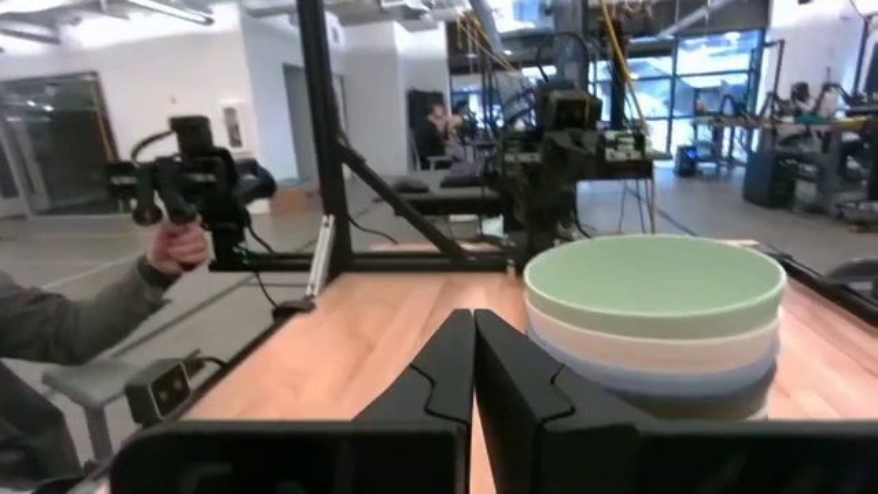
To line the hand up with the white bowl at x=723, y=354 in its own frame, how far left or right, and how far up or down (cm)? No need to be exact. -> Right by 13 centimetres, down by 7 centimetres
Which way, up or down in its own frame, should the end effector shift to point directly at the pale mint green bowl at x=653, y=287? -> Down
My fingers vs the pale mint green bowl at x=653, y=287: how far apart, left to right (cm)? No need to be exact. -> Right by 15 centimetres
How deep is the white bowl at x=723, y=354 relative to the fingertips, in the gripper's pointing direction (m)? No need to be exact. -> Around 0.09 metres
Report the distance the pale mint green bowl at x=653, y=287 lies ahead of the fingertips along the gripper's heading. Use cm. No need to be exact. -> Around 20 centimetres
